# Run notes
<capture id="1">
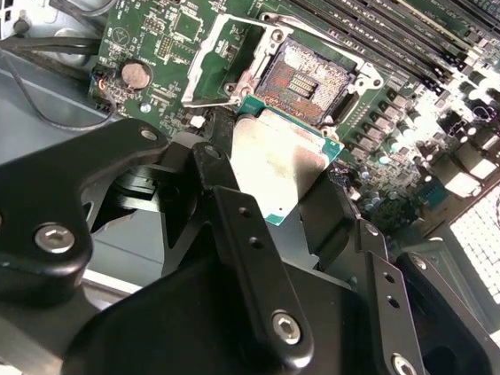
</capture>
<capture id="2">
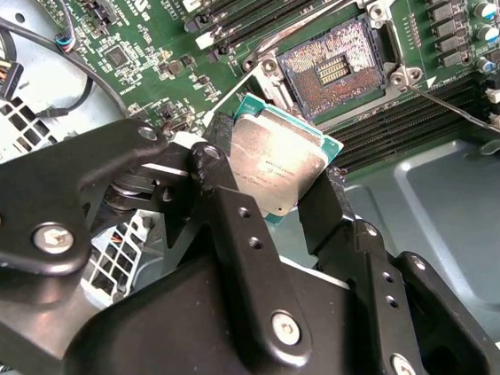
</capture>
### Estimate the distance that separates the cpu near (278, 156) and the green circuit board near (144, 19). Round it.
14 cm

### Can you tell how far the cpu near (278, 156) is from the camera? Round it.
14 cm

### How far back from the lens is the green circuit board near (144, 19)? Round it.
21 cm

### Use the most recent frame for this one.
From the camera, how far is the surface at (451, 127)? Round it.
25 cm

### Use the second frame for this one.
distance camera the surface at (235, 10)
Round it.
20 cm

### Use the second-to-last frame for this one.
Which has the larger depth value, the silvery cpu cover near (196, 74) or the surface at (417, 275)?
the silvery cpu cover near (196, 74)

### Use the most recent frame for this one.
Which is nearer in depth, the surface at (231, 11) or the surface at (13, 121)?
the surface at (231, 11)

